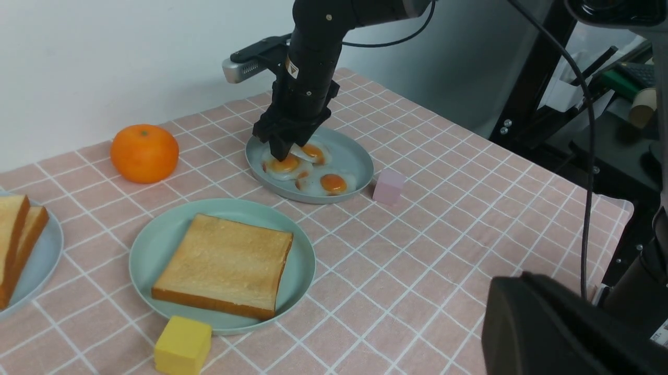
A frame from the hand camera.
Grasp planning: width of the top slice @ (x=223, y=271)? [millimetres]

About 112 millimetres, judging by the image.

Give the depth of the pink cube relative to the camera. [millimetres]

Its depth is about 700 millimetres.

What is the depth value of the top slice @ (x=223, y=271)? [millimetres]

486 millimetres from the camera.

